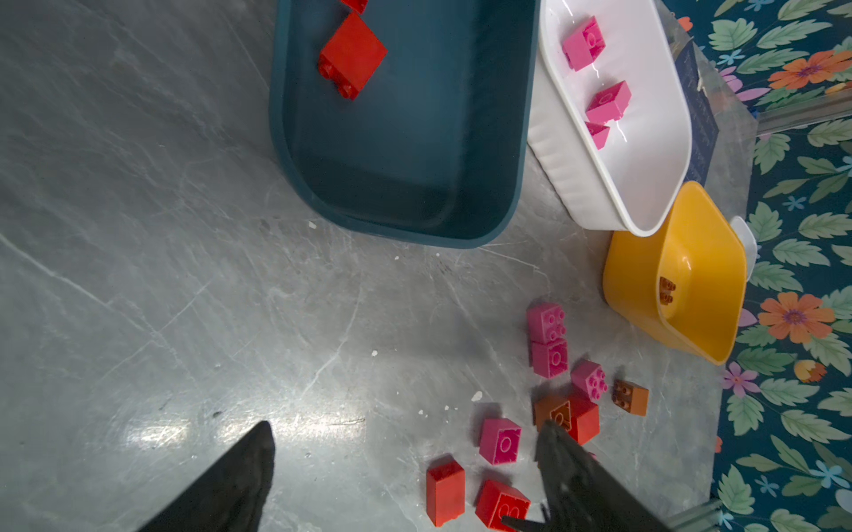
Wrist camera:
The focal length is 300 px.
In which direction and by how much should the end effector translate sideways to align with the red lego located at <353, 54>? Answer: Left by 1.6 inches
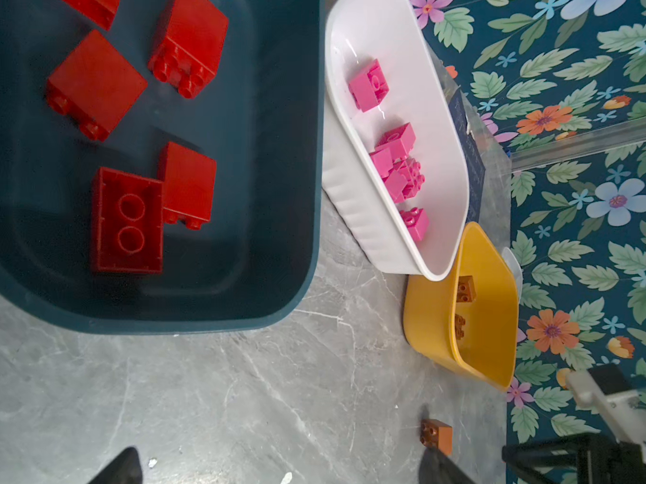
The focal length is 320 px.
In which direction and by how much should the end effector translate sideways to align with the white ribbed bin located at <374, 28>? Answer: Right by 3.3 inches
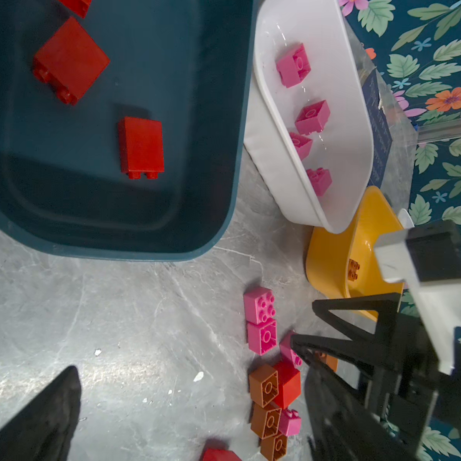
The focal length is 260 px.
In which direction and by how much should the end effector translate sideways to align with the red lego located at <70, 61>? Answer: Left by 3.3 inches
